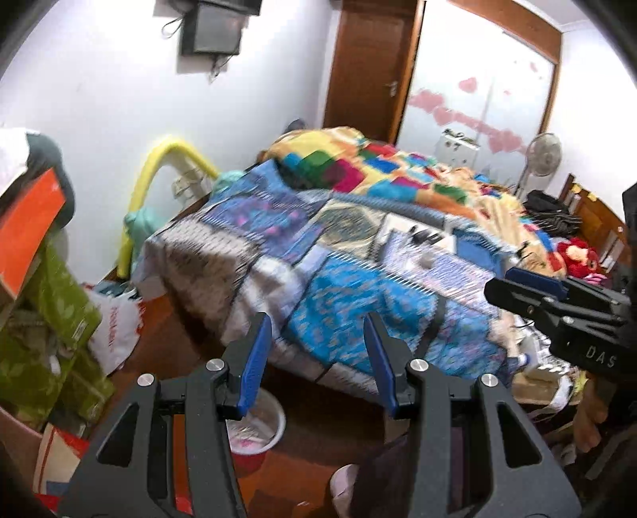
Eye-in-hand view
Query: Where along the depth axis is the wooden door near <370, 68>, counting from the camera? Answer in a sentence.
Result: It's about 218.3 cm away.
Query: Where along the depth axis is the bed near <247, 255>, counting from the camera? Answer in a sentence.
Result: It's about 43.2 cm away.
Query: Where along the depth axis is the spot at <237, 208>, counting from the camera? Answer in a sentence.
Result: It's about 55.0 cm away.
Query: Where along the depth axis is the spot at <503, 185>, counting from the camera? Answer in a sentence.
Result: It's about 193.2 cm away.
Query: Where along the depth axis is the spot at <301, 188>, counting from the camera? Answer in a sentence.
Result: It's about 91.2 cm away.
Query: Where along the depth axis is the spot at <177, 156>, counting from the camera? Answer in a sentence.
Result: It's about 102.3 cm away.
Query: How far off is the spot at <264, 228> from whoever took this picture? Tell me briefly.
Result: Approximately 49.9 cm.
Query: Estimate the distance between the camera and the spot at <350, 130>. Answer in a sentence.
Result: The spot at <350, 130> sits about 126.8 cm away.
